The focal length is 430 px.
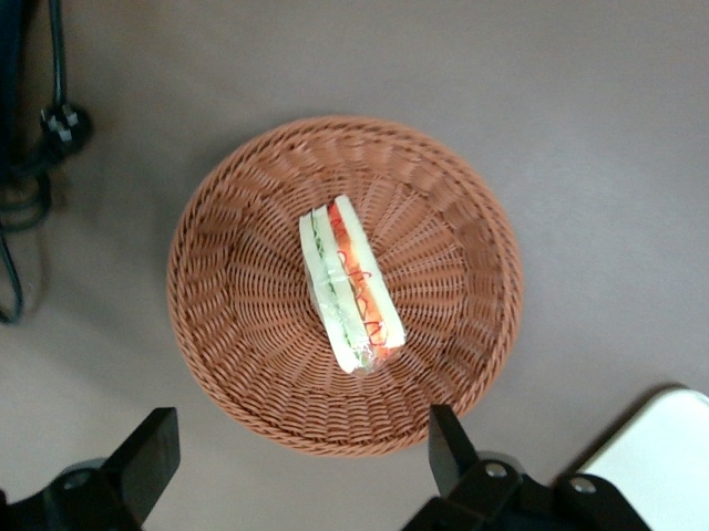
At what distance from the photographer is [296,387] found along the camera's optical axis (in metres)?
0.419

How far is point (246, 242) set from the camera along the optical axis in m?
0.386

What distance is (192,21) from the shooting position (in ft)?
1.175

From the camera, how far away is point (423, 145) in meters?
0.323

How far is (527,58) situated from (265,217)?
258mm

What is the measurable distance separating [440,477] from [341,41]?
0.341m

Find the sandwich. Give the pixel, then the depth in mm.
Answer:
(351, 290), 312 mm

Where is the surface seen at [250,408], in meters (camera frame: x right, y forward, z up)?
(-0.096, 0.385, -0.124)

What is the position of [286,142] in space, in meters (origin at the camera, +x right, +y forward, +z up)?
(-0.053, 0.322, 0.097)

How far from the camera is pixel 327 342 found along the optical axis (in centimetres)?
39.6

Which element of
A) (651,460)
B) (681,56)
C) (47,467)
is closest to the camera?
(681,56)

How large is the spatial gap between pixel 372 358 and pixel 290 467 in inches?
9.56

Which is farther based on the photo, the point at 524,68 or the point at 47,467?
the point at 47,467

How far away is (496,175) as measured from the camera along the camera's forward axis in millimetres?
375

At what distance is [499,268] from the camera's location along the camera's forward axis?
34.6 centimetres

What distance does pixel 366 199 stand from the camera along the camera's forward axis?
372mm

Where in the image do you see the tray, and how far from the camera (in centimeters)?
(665, 454), 42.7 centimeters

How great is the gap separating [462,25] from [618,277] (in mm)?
261

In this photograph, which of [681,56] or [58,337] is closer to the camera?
[681,56]
